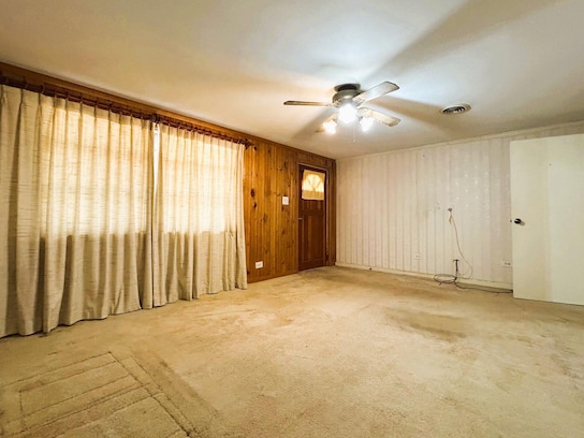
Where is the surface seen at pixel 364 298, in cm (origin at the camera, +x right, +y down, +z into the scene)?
(96, 104, 347)

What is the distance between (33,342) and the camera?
7.56 feet

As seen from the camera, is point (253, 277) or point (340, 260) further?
point (340, 260)

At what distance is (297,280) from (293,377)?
2.75 meters

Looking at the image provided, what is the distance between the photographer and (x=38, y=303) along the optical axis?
8.35 feet

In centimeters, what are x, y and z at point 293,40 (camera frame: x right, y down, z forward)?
(2, -133, 193)

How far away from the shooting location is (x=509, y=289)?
382 cm

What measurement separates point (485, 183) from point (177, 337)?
4.70m

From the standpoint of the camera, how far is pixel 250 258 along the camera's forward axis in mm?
4308

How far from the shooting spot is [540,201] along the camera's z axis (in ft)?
10.8

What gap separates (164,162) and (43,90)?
3.84ft

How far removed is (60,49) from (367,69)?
250cm

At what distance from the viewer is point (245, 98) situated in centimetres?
292

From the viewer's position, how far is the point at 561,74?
2259 millimetres

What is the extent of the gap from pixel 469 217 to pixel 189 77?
444 cm

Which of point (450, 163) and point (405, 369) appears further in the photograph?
point (450, 163)

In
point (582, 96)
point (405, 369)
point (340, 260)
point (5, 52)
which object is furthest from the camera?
point (340, 260)

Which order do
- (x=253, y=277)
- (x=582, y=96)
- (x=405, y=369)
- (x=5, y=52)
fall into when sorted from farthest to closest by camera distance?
(x=253, y=277) → (x=582, y=96) → (x=5, y=52) → (x=405, y=369)

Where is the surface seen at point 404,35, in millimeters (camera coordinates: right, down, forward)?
(805, -1308, 1821)

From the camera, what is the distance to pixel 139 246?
10.3 feet

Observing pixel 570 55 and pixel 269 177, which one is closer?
pixel 570 55

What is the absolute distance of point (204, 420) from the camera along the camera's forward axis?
1405mm

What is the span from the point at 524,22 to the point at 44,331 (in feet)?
14.7
